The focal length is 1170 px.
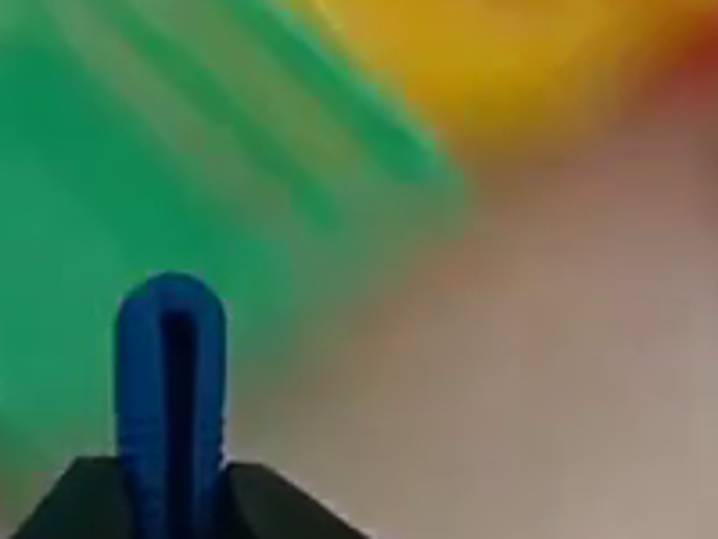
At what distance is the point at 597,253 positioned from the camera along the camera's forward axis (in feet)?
1.10

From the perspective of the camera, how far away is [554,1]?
0.37 m

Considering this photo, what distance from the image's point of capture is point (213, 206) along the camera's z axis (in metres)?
0.30

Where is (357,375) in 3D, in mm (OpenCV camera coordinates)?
(-1, 25, 284)

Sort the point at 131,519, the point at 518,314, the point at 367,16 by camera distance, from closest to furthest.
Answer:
the point at 131,519 < the point at 518,314 < the point at 367,16

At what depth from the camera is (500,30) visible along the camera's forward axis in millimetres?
383

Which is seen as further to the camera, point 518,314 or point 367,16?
point 367,16

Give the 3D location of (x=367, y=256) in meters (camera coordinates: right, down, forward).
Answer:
(0.001, -0.003, 0.310)

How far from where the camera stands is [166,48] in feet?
0.98

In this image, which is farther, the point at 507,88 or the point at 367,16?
the point at 367,16

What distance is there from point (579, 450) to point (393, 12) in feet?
0.50

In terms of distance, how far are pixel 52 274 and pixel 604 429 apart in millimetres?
137

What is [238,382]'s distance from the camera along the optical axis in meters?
0.27

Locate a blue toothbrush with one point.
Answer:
(166, 530)

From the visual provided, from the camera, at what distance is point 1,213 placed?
0.28 meters

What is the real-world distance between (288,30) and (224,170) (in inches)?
1.66

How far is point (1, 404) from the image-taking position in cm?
18.4

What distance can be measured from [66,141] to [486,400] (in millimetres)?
123
